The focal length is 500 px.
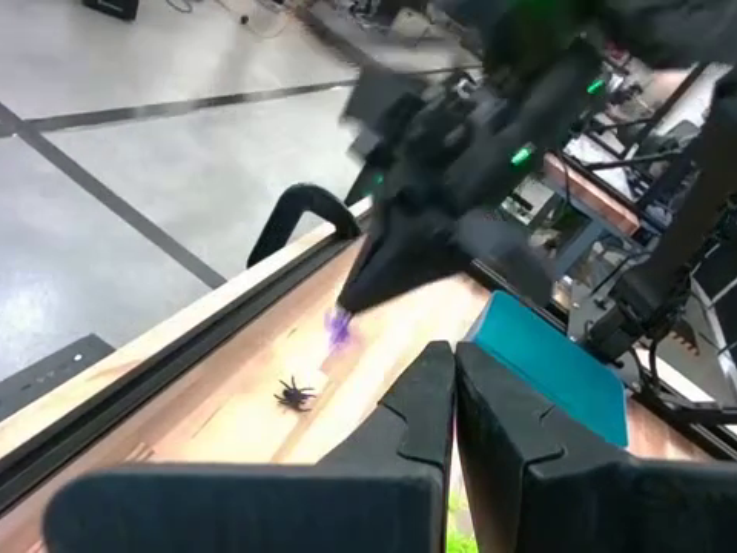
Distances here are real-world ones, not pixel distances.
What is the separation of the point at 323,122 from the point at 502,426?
10.818 ft

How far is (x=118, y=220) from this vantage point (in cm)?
173.0

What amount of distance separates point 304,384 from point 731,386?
12.075ft

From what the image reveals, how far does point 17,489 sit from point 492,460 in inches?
11.65

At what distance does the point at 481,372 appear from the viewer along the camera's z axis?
85 millimetres

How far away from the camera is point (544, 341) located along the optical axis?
0.535m

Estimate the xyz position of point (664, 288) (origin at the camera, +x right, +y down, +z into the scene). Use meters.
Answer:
(0.365, 0.014, 0.583)

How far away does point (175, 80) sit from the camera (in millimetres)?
2668

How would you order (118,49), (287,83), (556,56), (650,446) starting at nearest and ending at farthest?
(556,56), (650,446), (118,49), (287,83)

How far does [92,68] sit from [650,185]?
243.9 cm

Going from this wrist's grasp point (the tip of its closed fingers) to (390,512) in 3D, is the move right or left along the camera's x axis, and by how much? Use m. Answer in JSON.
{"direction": "left", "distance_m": 0.018}

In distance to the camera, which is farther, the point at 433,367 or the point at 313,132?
the point at 313,132

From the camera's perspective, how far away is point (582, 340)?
2.220ft

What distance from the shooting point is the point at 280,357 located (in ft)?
1.417

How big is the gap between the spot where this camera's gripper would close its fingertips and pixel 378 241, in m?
0.195

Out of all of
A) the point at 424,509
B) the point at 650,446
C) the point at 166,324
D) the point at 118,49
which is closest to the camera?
the point at 424,509

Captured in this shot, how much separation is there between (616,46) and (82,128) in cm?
219.4

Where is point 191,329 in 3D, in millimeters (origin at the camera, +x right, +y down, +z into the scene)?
(-133, 40, 388)

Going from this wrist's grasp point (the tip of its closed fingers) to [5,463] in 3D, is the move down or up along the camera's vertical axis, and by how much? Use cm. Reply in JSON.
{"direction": "down", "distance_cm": 7.7}

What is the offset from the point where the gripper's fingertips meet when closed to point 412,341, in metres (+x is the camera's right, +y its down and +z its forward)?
(0.028, 0.050, 0.424)

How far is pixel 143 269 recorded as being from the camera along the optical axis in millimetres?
1628

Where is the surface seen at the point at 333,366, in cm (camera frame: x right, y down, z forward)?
(-3.0, 8.1, 45.3)

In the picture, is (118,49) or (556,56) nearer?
(556,56)

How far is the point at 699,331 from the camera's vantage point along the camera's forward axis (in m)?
3.468

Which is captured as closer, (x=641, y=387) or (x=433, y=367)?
(x=433, y=367)

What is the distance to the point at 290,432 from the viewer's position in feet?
1.251

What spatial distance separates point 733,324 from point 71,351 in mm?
4105
